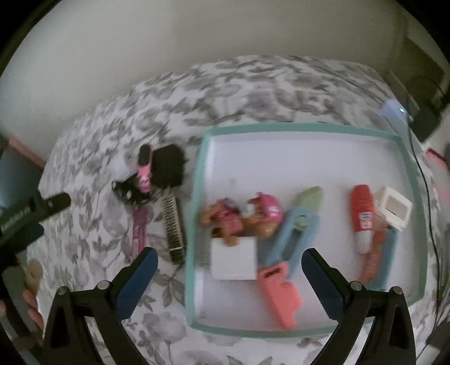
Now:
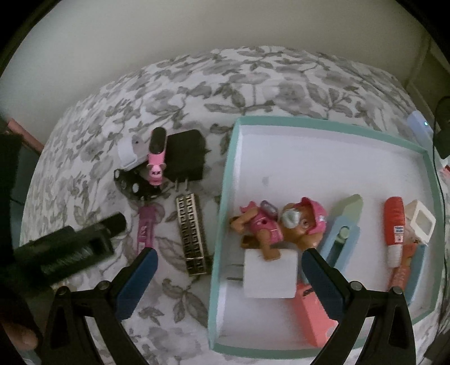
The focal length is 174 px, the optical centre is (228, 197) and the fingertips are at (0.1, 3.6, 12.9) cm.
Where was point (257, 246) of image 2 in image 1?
[222, 235]
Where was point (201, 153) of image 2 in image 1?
[180, 163]
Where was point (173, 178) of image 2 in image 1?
[158, 185]
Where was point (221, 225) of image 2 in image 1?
[193, 220]
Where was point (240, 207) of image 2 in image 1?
[210, 204]
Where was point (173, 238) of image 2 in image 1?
[161, 235]
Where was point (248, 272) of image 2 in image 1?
[214, 257]
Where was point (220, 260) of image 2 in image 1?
[194, 249]
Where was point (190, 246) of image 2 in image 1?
[172, 239]
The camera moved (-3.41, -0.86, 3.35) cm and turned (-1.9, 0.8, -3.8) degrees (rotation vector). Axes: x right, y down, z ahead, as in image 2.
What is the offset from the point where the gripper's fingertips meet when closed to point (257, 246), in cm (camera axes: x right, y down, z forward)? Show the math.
Match in image 1: (222, 235)
Lens distortion: small
With the camera's turn undone = (222, 235) rotated by (1.9, -0.8, 3.8) degrees = (217, 228)
Shift in x = 217 - 257 = -40 px
Pixels from centre = 217 - 228 = -11 px
Depth = (focal length * move right - pixels from centre * move ahead) / shift = (174 * (-3.41) - (-11) * 3.35) / (-40) = (-593.34 - (-36.85)) / (-40) = -556.49 / (-40) = 13.9 cm
Right of the camera ~ 2.5 cm
Down from the camera ~ 4.0 cm
From the fingertips = (right, down, depth) - fingertips = (2.5, 4.0, 13.9) - (0.1, 3.6, 12.9) = (2.4, 0.4, 1.0) cm
Would the fingertips close on that exact spot? maybe
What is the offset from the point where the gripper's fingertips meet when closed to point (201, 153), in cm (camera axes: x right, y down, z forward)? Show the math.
Match in image 1: (180, 163)
Lens distortion: too large to triangulate
Depth by eye ~ 18.6 cm
Right of the camera ~ -3.0 cm
Down from the camera ~ -4.9 cm
From the fingertips = (right, down, depth) - fingertips = (-3.0, -4.9, 18.6) - (0.1, 3.6, 12.9) = (-3.1, -8.5, 5.7) cm
Would the fingertips close on that exact spot? no
